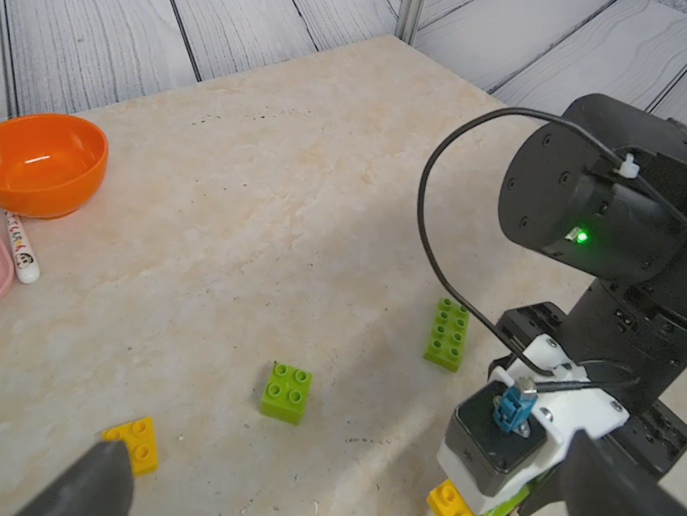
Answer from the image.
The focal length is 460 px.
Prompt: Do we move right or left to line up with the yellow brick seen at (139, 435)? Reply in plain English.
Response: It's left for the yellow brick seen at (139, 435).

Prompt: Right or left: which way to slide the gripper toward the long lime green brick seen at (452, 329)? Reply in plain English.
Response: Right for the long lime green brick seen at (452, 329).

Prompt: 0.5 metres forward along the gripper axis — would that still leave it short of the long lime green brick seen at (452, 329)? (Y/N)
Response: N.

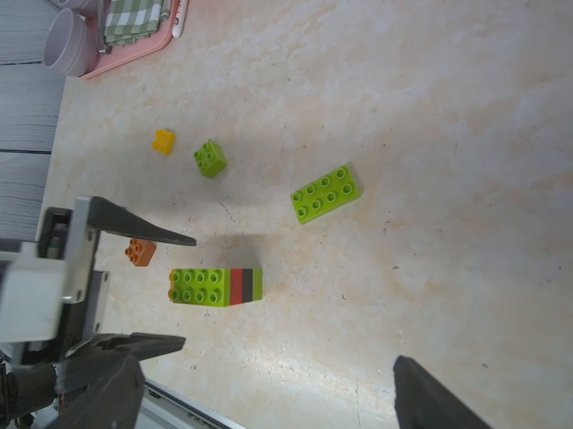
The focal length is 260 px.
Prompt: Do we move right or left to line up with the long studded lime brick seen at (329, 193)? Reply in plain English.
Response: It's right for the long studded lime brick seen at (329, 193).

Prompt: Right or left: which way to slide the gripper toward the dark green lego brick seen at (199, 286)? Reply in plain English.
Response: Left for the dark green lego brick seen at (199, 286).

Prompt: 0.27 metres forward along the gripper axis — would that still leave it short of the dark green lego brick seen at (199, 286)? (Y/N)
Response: N.

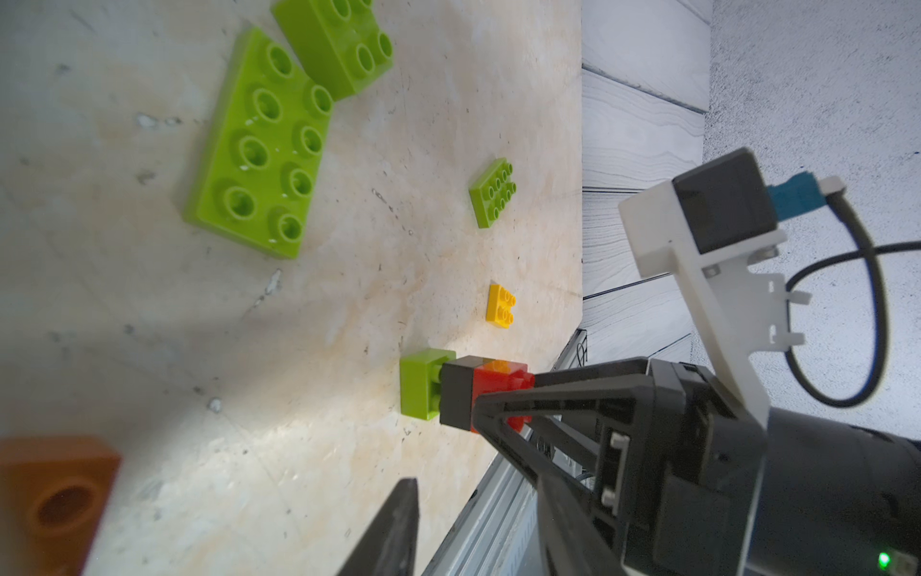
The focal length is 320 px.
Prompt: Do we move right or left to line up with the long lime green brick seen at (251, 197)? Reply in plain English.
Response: It's left for the long lime green brick seen at (251, 197).

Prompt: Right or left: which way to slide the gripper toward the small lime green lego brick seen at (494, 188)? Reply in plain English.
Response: Right for the small lime green lego brick seen at (494, 188).

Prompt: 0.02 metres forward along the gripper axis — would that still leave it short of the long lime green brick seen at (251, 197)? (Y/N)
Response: Y.

